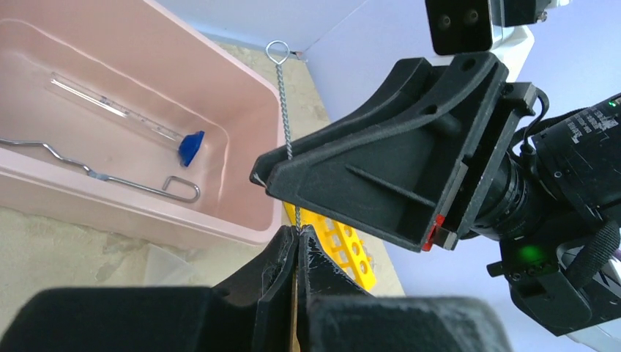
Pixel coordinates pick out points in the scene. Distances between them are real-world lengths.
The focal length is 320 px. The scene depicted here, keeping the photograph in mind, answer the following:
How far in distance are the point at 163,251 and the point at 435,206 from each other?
33.4cm

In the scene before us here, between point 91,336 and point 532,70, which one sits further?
point 532,70

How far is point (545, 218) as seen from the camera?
0.205 m

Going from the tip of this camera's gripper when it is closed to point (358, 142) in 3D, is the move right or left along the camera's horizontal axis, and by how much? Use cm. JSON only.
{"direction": "right", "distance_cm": 2.6}

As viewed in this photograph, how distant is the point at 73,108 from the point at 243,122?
193 millimetres

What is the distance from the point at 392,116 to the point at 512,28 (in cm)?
8.3

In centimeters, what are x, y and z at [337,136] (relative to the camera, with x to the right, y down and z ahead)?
(1.1, -2.0, 15.2)

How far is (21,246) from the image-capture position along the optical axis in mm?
280

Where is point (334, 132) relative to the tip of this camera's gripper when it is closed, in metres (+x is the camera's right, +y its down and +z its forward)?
(0.017, -0.047, 0.004)

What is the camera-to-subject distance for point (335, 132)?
15.2 centimetres

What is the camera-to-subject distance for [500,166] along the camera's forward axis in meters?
0.173

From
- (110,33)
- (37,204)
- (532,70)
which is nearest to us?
(37,204)

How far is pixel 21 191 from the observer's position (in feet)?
0.747

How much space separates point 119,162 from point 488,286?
717mm

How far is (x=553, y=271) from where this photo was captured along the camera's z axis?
19.4cm

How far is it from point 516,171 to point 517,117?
0.047 meters

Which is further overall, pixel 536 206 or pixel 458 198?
pixel 536 206

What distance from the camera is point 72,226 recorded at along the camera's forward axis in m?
0.313

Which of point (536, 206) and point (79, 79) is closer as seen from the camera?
point (536, 206)

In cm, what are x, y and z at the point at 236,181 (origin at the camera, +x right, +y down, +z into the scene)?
(-10.0, 0.3, 39.7)

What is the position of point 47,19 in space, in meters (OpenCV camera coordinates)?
(-0.265, -0.158, 0.308)

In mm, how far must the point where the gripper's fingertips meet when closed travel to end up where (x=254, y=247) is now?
343

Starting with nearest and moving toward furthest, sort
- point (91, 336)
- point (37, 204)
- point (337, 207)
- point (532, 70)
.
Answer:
point (91, 336) → point (337, 207) → point (37, 204) → point (532, 70)

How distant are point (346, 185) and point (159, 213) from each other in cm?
16.7

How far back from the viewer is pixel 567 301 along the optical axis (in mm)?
200

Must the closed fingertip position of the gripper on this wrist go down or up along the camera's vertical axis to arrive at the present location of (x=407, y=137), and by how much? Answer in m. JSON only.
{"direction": "up", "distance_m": 0.044}

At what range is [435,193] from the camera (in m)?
0.148
